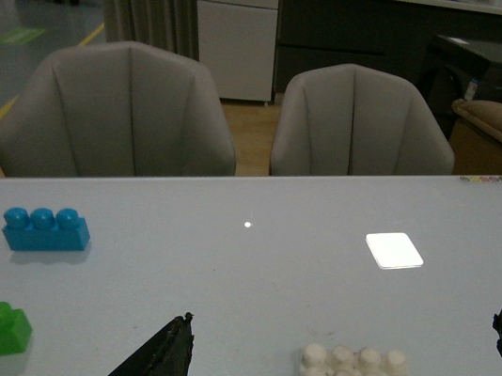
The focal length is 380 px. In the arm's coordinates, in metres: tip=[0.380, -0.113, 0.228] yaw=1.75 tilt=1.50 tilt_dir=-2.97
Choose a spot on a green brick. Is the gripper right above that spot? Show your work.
Green brick: at (11, 329)
Spot straight below the gripper: below the image
Gap right in the image ~ -0.267 m
Gap up in the image ~ 0.191 m
Image right, in the arm's axes = (cos(yaw), sin(yaw)) = (cos(1.75), sin(1.75)) = (-0.178, 0.984)
Image up, in the arm's axes = (-sin(yaw), cos(yaw)) = (-0.984, -0.178)
Move = gap right * image right + gap up * image up = -0.267 * (-0.178, 0.984) + 0.191 * (-0.984, -0.178) = (-0.140, -0.297) m
New position = tip + move = (0.380, -0.113) + (-0.140, -0.297) = (0.240, -0.410) m
Length of the move = sqrt((-0.140)**2 + (-0.297)**2) = 0.328 m
Lined up (within 0.02 m)? 0.328 >= 0.02, so no
